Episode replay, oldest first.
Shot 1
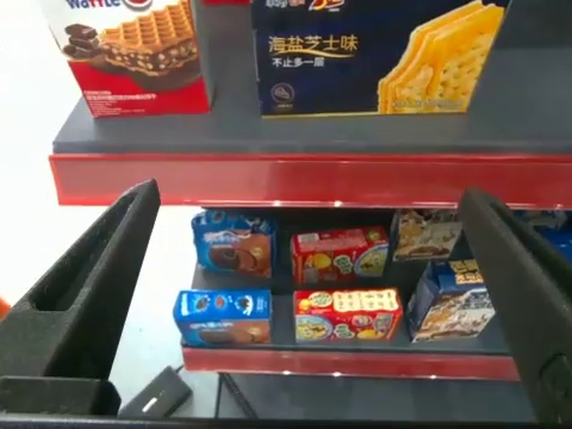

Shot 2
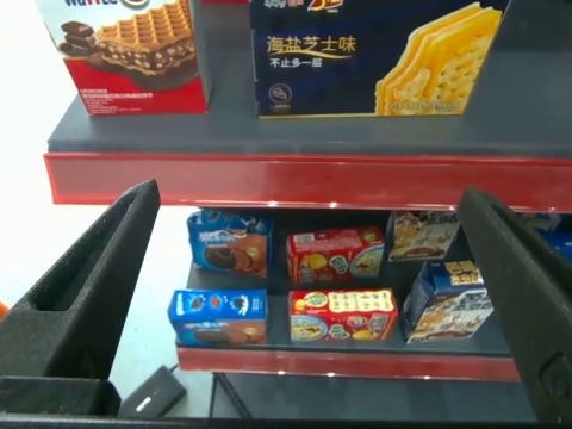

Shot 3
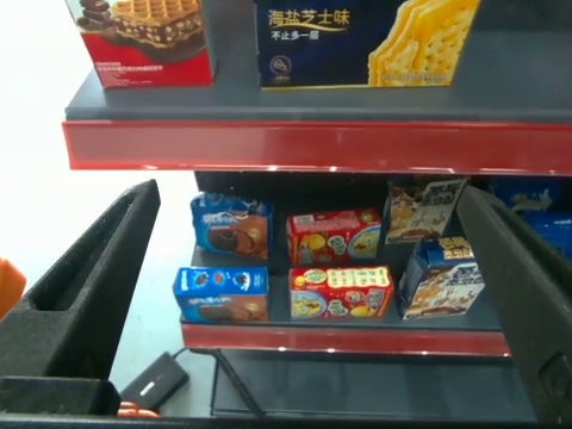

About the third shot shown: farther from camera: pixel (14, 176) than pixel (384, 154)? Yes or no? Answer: Yes
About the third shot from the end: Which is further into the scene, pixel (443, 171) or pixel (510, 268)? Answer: Pixel (443, 171) sits farther back.
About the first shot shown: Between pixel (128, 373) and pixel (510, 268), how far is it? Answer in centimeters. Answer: Around 112.8 centimetres.
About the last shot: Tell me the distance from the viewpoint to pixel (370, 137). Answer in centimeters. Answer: Around 30.8 centimetres.
